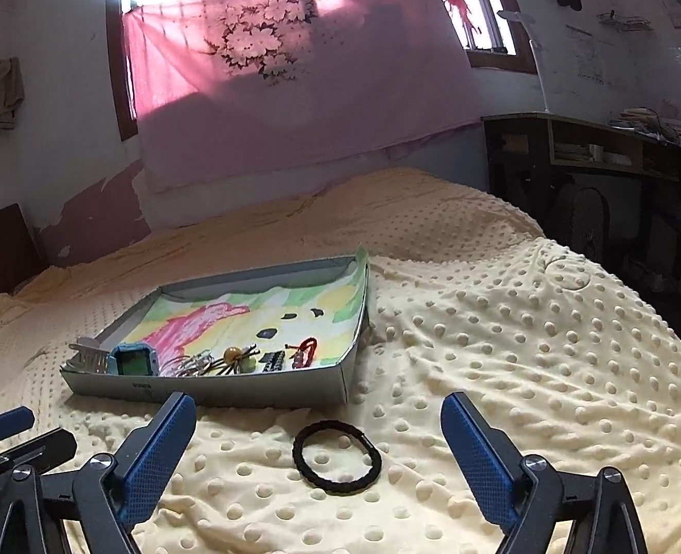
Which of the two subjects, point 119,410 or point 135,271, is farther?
point 135,271

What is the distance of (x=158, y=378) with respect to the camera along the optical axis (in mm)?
213

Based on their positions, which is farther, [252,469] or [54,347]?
[54,347]

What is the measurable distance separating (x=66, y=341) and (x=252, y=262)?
1.509 ft

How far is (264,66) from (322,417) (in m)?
1.182

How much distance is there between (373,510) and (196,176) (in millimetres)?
1231

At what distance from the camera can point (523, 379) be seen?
18.7 cm

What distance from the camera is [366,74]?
37.45 inches

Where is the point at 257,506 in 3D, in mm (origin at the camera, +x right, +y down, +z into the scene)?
(-41, 119, 129)

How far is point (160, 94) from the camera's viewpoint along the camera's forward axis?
3.176 ft

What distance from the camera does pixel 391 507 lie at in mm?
130

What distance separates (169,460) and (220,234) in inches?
41.48

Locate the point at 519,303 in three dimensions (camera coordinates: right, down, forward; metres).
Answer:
(0.154, 0.019, 0.241)

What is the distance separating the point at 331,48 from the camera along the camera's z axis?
0.923m

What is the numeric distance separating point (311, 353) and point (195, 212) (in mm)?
1108

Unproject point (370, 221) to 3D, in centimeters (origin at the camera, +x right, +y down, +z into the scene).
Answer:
(6.2, -11.5, 65.2)

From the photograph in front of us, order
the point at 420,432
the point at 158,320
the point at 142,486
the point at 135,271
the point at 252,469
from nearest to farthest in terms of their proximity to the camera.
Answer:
the point at 142,486 → the point at 252,469 → the point at 420,432 → the point at 158,320 → the point at 135,271

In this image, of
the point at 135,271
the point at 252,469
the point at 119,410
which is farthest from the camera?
the point at 135,271

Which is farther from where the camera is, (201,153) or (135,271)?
(201,153)

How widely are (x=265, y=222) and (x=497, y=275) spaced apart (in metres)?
0.870

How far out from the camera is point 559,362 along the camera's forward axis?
191mm

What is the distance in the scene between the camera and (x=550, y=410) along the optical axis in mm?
157

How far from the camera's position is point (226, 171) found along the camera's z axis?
1.092 m
